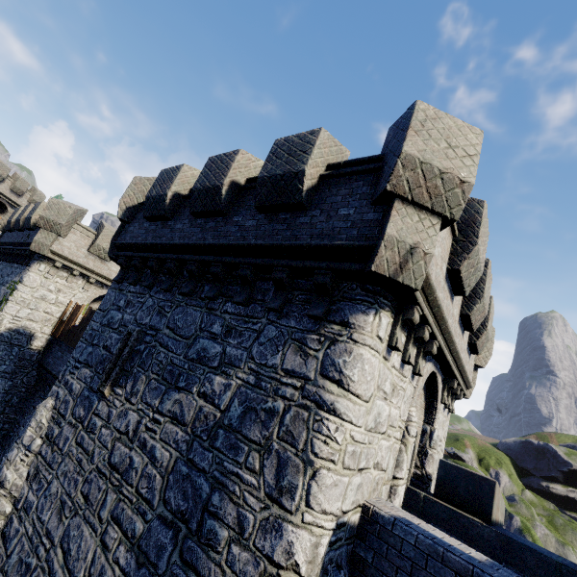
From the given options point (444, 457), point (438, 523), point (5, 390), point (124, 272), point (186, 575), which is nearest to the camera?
point (186, 575)

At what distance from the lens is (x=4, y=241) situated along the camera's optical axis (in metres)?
21.6

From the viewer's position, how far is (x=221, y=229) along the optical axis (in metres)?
7.76

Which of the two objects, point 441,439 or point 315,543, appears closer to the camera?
point 315,543

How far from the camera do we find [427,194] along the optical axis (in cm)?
507

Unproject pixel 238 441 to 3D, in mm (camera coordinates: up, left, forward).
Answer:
(-2675, 879, 5380)

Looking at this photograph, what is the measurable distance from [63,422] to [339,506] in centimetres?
799

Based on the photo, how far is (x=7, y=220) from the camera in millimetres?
22114

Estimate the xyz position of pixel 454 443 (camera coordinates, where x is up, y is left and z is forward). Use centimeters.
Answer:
(-3129, -3350, 6241)

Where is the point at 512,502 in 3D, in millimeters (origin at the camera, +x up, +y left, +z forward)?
(-34705, -36327, 50316)

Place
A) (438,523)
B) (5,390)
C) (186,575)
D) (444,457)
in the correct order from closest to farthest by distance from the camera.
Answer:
(186,575) < (438,523) < (5,390) < (444,457)

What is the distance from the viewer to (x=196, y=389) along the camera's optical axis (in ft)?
21.1

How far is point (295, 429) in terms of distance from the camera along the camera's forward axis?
4.94m

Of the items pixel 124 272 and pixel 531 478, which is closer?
pixel 124 272

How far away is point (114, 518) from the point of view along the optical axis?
6.05 metres

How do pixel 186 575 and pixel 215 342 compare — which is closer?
pixel 186 575

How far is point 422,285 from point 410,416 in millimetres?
3423

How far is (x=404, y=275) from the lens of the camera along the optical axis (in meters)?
4.94

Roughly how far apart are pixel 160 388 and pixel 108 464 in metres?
1.95

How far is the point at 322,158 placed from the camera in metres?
6.60

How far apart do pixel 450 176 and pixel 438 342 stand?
12.7 feet

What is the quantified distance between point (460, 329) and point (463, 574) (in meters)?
5.98

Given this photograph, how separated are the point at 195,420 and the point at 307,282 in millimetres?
3522
